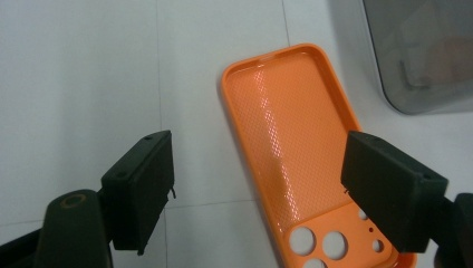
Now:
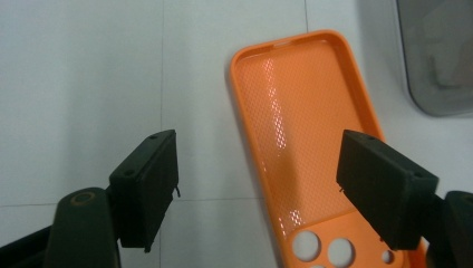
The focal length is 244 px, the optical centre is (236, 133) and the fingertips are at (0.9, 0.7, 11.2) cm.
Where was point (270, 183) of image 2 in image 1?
[265, 185]
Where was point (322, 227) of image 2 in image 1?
[316, 222]
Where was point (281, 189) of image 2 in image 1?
[275, 189]
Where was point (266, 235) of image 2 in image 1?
[263, 234]
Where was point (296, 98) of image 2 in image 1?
[283, 106]
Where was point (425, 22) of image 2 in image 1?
[404, 28]
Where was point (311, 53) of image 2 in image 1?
[294, 64]
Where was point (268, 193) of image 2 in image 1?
[263, 194]
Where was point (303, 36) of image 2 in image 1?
[286, 50]
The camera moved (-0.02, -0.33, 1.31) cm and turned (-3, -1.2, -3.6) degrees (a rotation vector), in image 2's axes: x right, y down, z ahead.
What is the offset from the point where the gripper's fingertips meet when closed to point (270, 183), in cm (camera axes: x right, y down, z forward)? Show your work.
Match in image 1: (265, 185)
Lens distortion: small
Corrected for the turn = (265, 185) rotated by (3, 1.2, 3.6) degrees = (267, 174)
Parallax in y = 174 - 183 = -9 px, too small to triangulate
Depth by eye ≈ 14.1 cm
Right of the camera = (x - centre x) × depth / focal length = (270 - 236) × 14.1 / 244 = 2.0 cm
Down from the camera = (y - centre y) × depth / focal length = (183 - 133) × 14.1 / 244 = 2.9 cm
From the fingertips = (right, down, depth) - fingertips = (2.0, 2.9, 14.1) - (0.9, 0.7, 11.2) = (1.1, 2.2, 2.9) cm
Would closing now pinch that exact spot? no
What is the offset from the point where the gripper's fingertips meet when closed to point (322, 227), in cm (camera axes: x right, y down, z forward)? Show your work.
Match in image 1: (316, 222)
Lens distortion: small
Corrected for the turn = (316, 222) rotated by (3, 1.2, 3.6) degrees = (315, 213)
Parallax in y = 213 - 227 = -14 px
Pixels from centre = 213 - 133 = 80 px
Depth = (focal length × move down - pixels from centre × move ahead) / parallax = (244 × (-0.33) - 80 × 1.31) / (-14) = (-80.52 - 104.8) / (-14) = -185.32 / (-14) = 13.2 cm
Right of the camera = (x - centre x) × depth / focal length = (322 - 236) × 13.2 / 244 = 4.7 cm
Down from the camera = (y - centre y) × depth / focal length = (227 - 133) × 13.2 / 244 = 5.1 cm
From the fingertips = (right, down, depth) - fingertips = (4.7, 5.1, 13.2) - (0.9, 0.7, 11.2) = (3.8, 4.4, 2.0) cm
Would closing now pinch that exact spot? no
